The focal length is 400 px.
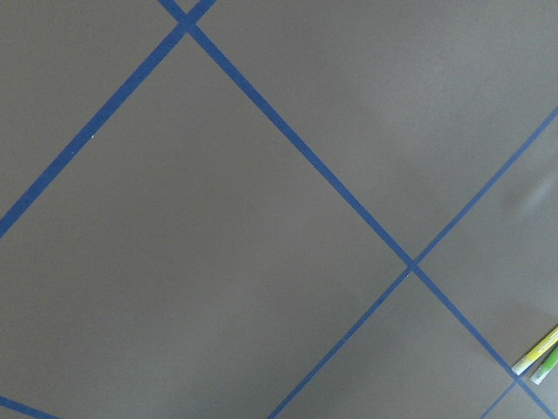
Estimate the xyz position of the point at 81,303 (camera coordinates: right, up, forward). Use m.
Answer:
(-0.195, -0.091, 0.399)

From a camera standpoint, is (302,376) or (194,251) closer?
(194,251)

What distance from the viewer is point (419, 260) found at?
0.534 meters

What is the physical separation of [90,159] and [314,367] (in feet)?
1.222

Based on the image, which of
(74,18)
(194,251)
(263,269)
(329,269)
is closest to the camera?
(74,18)

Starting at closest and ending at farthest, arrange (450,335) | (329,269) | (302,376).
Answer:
(329,269)
(302,376)
(450,335)

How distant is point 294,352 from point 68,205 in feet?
1.031

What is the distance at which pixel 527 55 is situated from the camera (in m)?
0.481

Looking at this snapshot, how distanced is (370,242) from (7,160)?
383 mm

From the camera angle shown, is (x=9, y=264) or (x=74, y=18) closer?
(x=74, y=18)

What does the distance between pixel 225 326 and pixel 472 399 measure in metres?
0.474

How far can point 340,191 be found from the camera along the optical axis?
456 mm

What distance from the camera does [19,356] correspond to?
0.395 m

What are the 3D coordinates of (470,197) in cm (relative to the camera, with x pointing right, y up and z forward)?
(24.9, 1.8, 52.7)

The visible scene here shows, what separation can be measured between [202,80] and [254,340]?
29.9cm

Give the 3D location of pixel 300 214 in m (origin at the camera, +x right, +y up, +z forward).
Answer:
(0.024, -0.003, 0.449)

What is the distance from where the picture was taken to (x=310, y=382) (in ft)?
1.764

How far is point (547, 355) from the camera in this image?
2.321 feet

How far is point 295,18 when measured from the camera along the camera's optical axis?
14.75 inches

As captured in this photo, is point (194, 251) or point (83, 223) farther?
point (194, 251)

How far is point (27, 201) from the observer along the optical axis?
1.153ft

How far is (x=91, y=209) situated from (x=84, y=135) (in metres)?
0.067

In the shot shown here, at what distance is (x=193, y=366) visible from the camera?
0.466 metres
